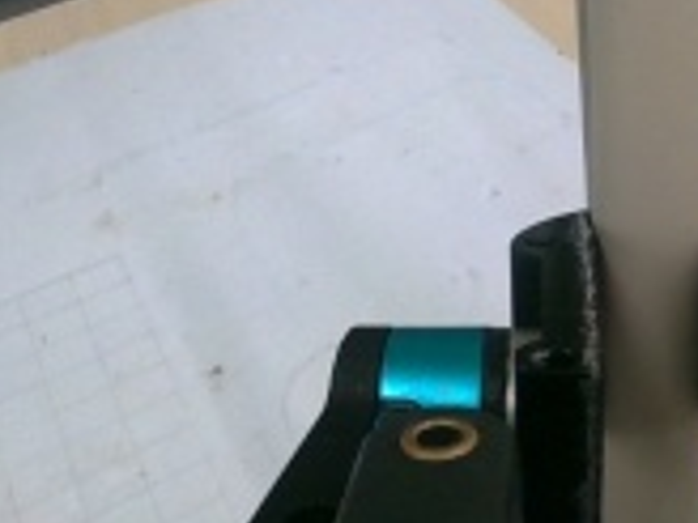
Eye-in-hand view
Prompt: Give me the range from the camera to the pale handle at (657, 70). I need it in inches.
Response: 3.4

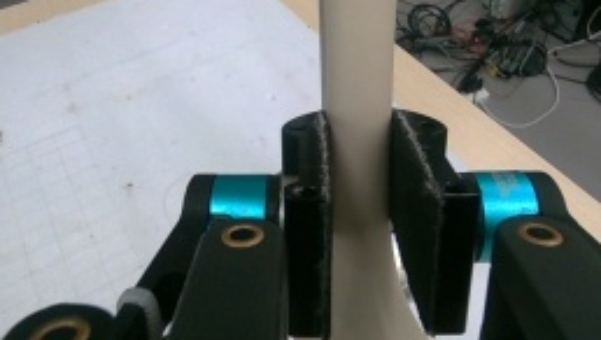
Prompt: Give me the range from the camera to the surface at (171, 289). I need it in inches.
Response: 2.9

